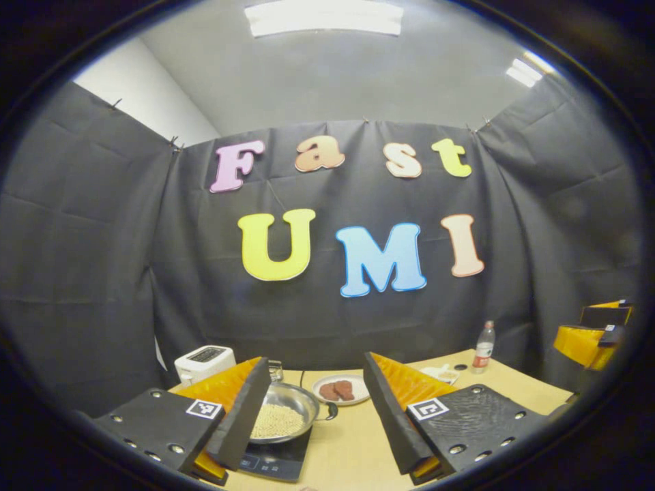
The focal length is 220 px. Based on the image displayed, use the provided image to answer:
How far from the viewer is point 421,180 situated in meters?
0.99

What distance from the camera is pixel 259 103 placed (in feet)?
6.17

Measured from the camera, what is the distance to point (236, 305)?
851 mm

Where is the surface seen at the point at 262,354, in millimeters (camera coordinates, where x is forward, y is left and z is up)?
(807, 278, -539)

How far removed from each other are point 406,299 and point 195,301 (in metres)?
0.95

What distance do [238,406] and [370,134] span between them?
1339 millimetres

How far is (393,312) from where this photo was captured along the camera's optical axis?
844mm

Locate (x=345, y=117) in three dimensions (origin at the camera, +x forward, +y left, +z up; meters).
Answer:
(2.073, -0.221, 1.640)

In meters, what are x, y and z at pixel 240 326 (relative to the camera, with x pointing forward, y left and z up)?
(0.829, 0.373, -0.400)

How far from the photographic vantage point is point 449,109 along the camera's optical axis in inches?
65.32

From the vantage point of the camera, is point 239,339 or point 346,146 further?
point 346,146

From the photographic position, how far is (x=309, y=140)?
109.0 cm

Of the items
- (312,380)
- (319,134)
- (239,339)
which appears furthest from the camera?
(319,134)

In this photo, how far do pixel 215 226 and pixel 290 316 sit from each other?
598mm

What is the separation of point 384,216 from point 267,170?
649 millimetres

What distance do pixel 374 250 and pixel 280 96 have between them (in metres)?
2.18

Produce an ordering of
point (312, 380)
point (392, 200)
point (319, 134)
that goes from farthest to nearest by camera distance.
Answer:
point (319, 134) > point (392, 200) > point (312, 380)

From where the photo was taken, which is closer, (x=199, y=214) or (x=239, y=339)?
(x=239, y=339)

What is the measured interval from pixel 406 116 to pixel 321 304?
2.39 meters

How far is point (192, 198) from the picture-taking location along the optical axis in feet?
3.37

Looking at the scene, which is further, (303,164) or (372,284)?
(303,164)

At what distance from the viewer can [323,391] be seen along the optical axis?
58.3 centimetres

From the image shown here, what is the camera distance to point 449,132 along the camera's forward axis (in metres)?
1.07
